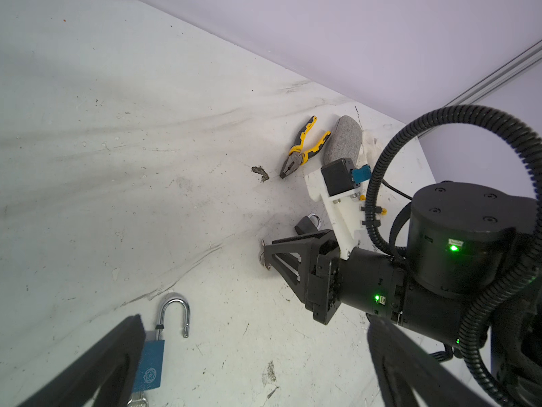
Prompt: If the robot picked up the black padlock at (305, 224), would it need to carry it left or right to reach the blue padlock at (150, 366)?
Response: Left.

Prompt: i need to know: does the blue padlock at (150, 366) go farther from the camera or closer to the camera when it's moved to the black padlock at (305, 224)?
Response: Farther.

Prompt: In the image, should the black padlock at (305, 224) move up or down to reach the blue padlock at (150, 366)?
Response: Down.

